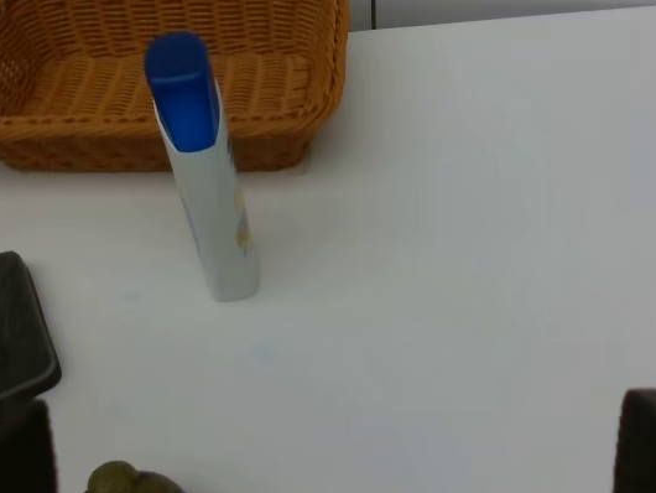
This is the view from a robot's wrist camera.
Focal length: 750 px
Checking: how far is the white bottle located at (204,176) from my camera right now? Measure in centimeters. 38.3
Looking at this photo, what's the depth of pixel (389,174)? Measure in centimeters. 53.6
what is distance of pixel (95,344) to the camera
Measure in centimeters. 45.2
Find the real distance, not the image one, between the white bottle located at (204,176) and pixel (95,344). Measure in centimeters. 14.0
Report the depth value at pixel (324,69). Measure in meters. 0.530
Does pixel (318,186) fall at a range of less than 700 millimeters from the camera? yes
